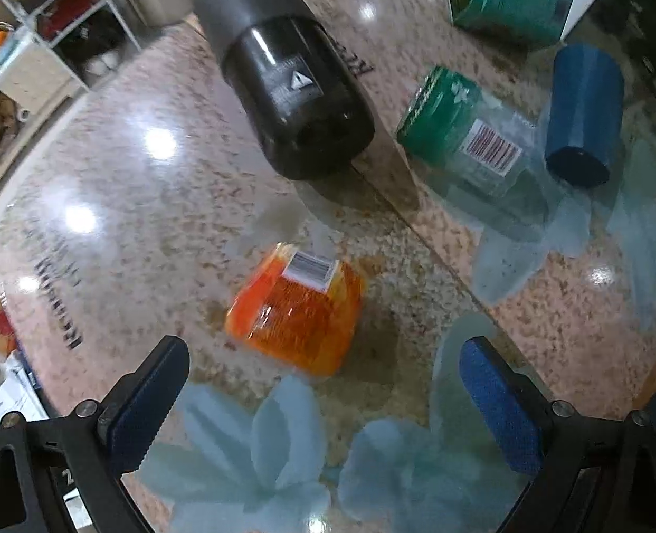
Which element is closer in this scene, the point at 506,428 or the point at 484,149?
the point at 506,428

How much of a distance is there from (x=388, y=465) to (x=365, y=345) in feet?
0.35

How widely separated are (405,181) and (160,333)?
0.741 feet

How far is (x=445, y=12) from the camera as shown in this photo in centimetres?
26.0

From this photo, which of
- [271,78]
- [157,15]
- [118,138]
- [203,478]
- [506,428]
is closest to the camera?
[506,428]

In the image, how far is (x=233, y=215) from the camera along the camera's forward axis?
0.23 meters

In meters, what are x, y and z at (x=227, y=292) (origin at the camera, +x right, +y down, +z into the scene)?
(-0.074, 0.020, 0.231)

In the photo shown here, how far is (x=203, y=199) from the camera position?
0.24m

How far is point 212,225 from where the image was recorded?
0.23 meters

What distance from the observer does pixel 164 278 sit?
0.23m

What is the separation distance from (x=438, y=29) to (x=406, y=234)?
0.23 m

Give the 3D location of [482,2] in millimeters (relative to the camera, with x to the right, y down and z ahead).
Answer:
(132, -222, 182)

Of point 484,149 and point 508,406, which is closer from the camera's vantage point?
point 508,406

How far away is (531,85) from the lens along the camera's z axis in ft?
0.83

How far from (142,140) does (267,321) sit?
8.00 inches

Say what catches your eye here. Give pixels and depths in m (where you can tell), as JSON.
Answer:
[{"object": "cup", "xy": [584, 115], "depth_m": 0.187}, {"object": "orange pack", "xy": [296, 313], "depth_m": 0.175}, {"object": "black cylinder", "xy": [278, 70], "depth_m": 0.173}, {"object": "clear jar", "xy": [473, 149]}]

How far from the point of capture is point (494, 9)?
7.25 inches

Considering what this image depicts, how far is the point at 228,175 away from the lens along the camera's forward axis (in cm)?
23.8
